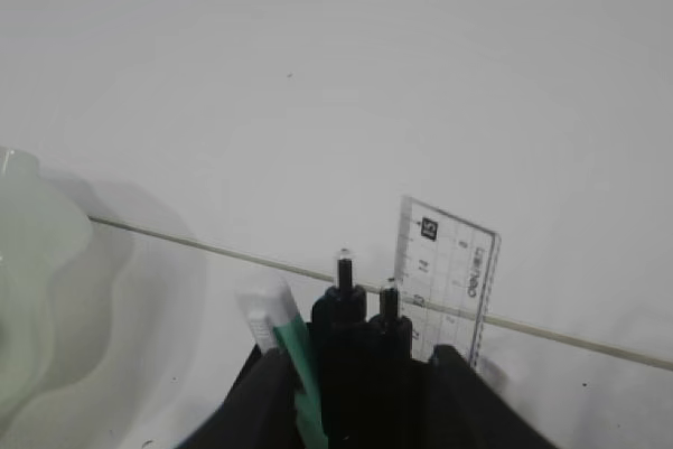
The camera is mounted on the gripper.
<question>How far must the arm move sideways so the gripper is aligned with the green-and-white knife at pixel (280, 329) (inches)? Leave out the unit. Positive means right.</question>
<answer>-0.8</answer>
